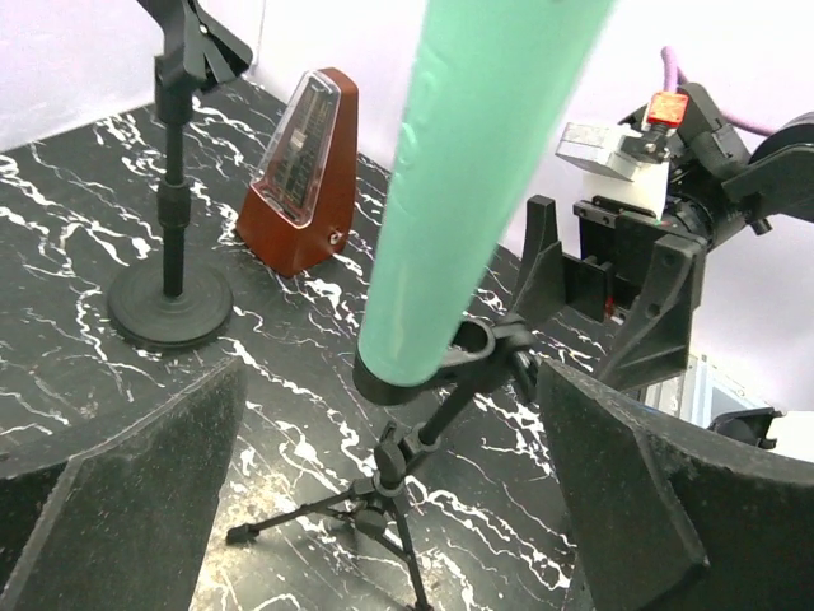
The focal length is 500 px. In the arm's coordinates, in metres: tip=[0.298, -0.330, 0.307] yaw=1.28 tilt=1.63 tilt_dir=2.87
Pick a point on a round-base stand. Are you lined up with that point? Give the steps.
Round-base stand: pixel (154, 321)
Going straight down, the gripper lands at: (257, 599)
Gap right in the image ~ -0.132 m
Gap up in the image ~ 0.203 m
Image right, in the arm's axes = (cos(yaw), sin(yaw)) = (cos(1.28), sin(1.28)) = (0.287, 0.958)
Image up, in the arm's axes = (-sin(yaw), cos(yaw)) = (-0.958, 0.287)
Move = gap right * image right + gap up * image up = -0.132 * (0.287, 0.958) + 0.203 * (-0.958, 0.287) = (-0.232, -0.068) m
New position = tip + move = (0.298, -0.330) + (-0.232, -0.068) = (0.066, -0.398) m
Distance to move = sqrt((-0.232)**2 + (-0.068)**2) = 0.242 m
Lined up (within 0.02 m)? 0.242 >= 0.02, so no
